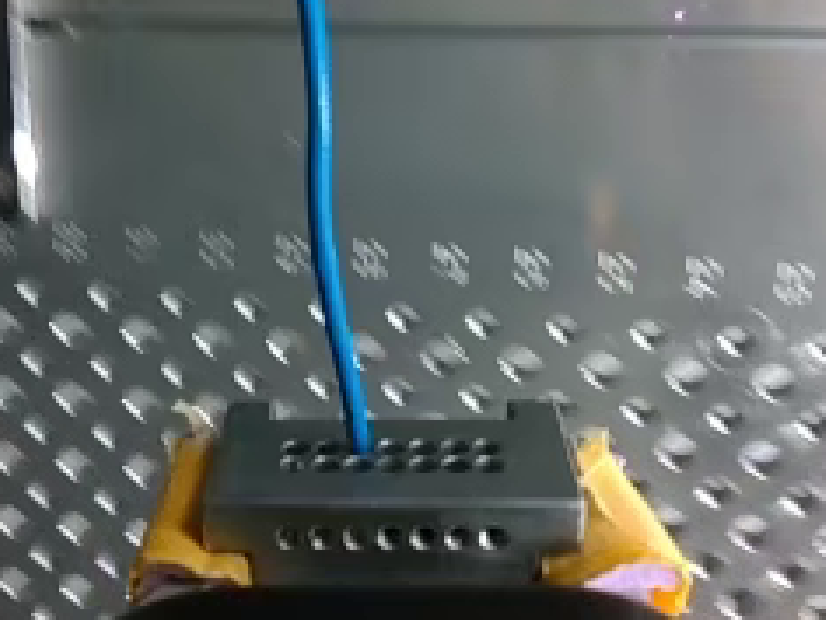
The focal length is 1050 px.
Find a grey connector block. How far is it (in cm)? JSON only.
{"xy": [446, 509], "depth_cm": 11.0}
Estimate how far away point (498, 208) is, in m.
0.253
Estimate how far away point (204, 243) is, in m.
0.269
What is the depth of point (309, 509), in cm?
11.1
